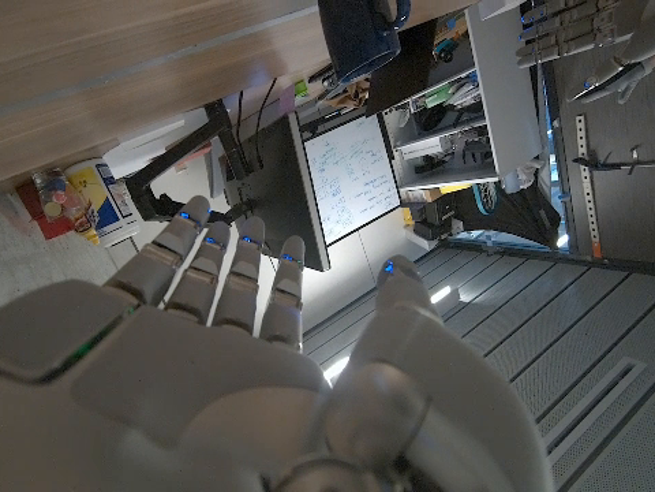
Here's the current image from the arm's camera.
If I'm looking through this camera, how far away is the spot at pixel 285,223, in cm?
That's 85.2 centimetres.

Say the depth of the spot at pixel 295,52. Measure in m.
About 0.587 metres from the camera.

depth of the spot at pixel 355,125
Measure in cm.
Around 249.0 centimetres.

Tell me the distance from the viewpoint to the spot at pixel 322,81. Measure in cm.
Looks like 108.6 centimetres.

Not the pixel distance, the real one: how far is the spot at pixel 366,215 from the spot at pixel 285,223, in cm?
183.3 centimetres or so.

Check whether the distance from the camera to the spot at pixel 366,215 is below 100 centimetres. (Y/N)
N.

